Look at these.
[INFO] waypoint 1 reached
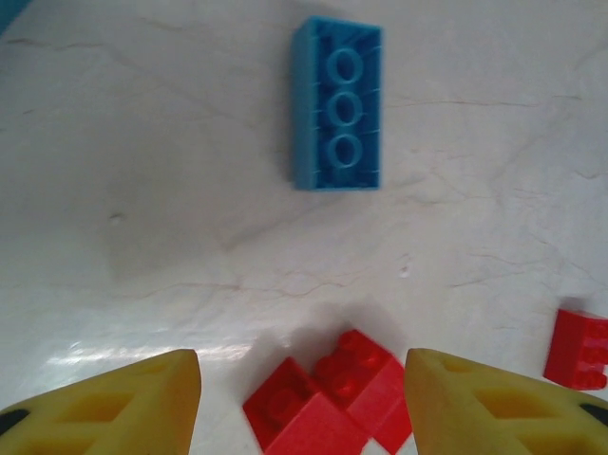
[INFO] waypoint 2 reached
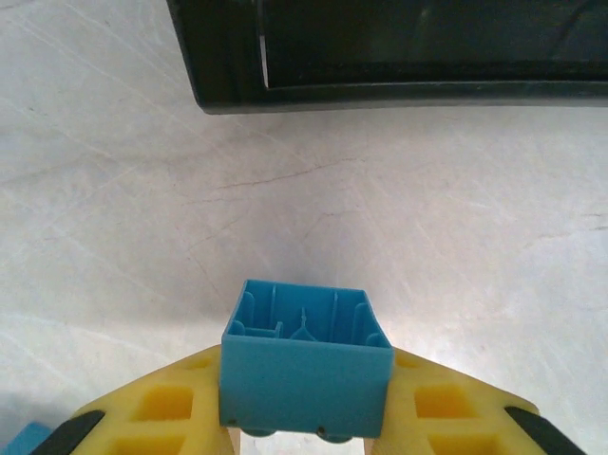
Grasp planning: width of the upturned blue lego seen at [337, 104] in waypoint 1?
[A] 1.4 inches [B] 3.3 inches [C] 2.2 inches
A
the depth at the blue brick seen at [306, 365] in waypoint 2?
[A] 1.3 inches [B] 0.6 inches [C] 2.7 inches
C
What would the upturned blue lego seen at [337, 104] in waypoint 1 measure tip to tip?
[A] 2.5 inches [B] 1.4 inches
A
